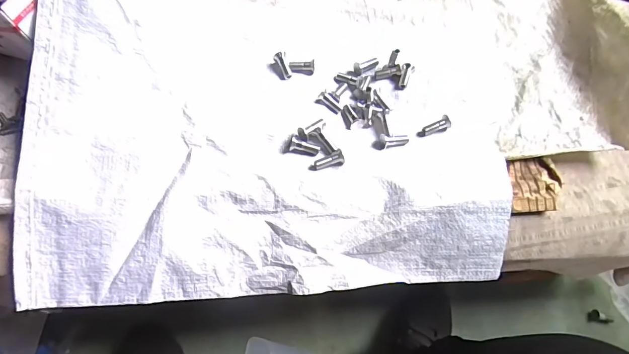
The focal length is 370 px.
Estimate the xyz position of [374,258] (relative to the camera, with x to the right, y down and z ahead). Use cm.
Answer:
(6.9, 9.4, 42.1)

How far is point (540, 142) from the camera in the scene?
1.506 feet

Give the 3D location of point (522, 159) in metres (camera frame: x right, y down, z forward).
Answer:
(0.250, -0.022, 0.443)

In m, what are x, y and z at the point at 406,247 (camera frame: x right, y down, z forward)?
(0.105, 0.081, 0.421)

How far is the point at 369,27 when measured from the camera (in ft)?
1.778

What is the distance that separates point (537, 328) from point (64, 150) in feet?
2.615

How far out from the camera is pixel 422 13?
0.551 metres

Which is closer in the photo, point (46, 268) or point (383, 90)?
point (46, 268)

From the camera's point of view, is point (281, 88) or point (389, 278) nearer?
point (389, 278)

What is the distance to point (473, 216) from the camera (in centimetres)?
41.6

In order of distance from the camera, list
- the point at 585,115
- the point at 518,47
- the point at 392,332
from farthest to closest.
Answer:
the point at 392,332 → the point at 518,47 → the point at 585,115

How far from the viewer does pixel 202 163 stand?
0.415 metres

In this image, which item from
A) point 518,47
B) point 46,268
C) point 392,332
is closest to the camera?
point 46,268

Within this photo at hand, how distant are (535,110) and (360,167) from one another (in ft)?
0.835

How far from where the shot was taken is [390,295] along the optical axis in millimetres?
629

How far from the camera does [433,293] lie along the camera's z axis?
643mm

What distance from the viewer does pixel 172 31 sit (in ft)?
1.488

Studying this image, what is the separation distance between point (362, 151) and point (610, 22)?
1.270 ft

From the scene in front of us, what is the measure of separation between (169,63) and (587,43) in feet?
1.859

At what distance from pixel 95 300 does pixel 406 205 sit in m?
0.349

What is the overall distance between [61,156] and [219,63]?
0.209 meters

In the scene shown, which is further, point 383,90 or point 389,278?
point 383,90

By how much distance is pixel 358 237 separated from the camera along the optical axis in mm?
412
